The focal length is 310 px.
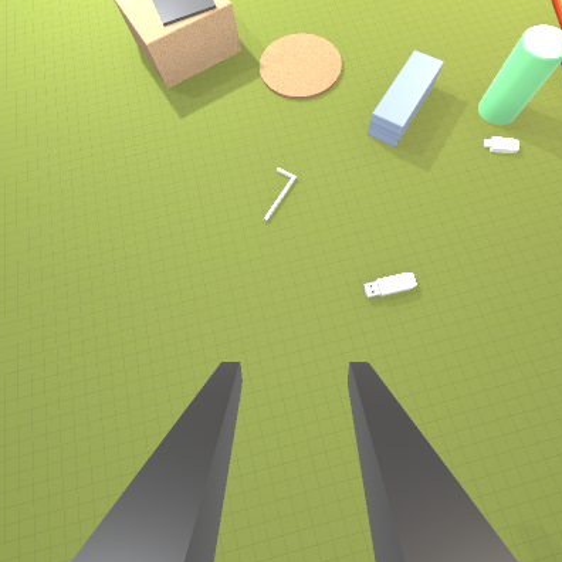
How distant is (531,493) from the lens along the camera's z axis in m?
0.22

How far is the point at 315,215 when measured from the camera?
29.7 cm

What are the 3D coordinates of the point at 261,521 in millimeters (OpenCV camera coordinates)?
(-13, 177, 230)

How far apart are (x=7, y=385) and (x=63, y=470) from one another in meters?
0.09

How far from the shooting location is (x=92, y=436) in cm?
25.7

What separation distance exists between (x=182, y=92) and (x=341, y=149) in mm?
189

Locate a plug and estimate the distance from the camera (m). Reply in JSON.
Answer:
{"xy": [390, 285], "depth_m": 0.264}

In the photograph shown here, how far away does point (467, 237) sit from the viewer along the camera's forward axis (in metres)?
0.28

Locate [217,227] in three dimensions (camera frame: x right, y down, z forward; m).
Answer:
(-0.059, -0.051, 0.302)

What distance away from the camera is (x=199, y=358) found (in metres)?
0.27

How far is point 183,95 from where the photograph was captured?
13.82 inches

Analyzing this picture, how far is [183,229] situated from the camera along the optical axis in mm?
304

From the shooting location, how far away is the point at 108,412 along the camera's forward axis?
0.26m

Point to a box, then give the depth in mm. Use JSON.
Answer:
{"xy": [183, 37], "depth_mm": 320}

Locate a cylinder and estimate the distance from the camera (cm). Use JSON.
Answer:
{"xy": [524, 73], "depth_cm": 25.7}

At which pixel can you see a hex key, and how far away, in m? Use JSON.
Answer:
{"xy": [283, 192], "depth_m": 0.303}

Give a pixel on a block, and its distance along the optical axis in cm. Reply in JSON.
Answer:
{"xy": [403, 98], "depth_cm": 29.3}

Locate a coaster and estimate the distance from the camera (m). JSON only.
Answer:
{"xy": [300, 65], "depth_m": 0.346}
